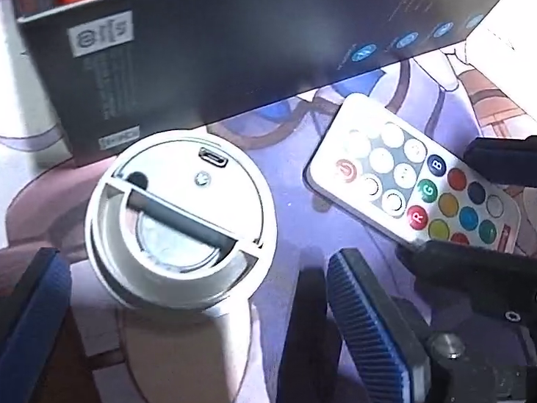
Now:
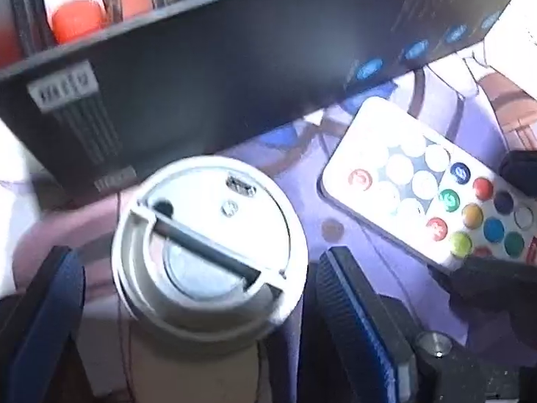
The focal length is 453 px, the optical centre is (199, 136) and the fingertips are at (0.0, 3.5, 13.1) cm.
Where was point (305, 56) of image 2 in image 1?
[305, 36]
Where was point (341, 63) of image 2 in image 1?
[338, 46]
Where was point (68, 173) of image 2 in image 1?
[78, 127]
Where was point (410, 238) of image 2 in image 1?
[389, 223]
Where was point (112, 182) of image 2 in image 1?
[116, 141]
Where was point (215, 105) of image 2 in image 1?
[225, 71]
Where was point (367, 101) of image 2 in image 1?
[354, 94]
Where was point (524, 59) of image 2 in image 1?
[501, 61]
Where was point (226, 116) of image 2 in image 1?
[232, 84]
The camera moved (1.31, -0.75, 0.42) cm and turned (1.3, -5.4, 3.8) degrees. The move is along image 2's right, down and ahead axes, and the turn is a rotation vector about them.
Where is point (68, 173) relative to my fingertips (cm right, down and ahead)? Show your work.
Same point in image 1: (78, 127)
Lens distortion: small
Without the rotation = (78, 127) rotated by (-1.3, 5.4, -3.8) degrees = (123, 144)
Shift in x = 123 - 68 = 55 px
Pixels from centre = 123 - 199 = -76 px
Depth = (focal length × move right - pixels from centre × move ahead) / shift = (453 × 1.31 - (-76) × 0.42) / 55 = (593.43 - (-31.92)) / 55 = 625.35 / 55 = 11.4 cm
Right of the camera = (x - centre x) × depth / focal length = (68 - 199) × 11.4 / 453 = -3.3 cm
Down from the camera = (y - centre y) × depth / focal length = (173 - 136) × 11.4 / 453 = 0.9 cm
Offset = (right, down, depth) - fingertips = (-3.3, 0.9, 11.4) - (0.0, 3.5, 13.1) = (-3.3, -2.6, -1.7) cm
Would closing now pinch that exact spot? no
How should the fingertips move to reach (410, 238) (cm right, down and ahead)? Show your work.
Same point in image 1: (389, 223)
Lens distortion: noticeable, but triangulation still works here
Without the rotation = (389, 223) rotated by (-1.3, 5.4, -3.8) degrees = (449, 223)
Shift in x = 449 - 410 = 39 px
Pixels from centre = 449 - 199 = 250 px
Depth = (focal length × move right - pixels from centre × move ahead) / shift = (453 × 1.31 - 250 × 0.42) / 39 = (593.43 - 105) / 39 = 488.43 / 39 = 12.5 cm
Right of the camera ≈ 6.4 cm
Down from the camera ≈ 3.1 cm
Offset = (right, down, depth) - fingertips = (6.4, 3.1, 12.5) - (0.0, 3.5, 13.1) = (6.4, -0.4, -0.6) cm
Would closing now pinch that exact spot? no
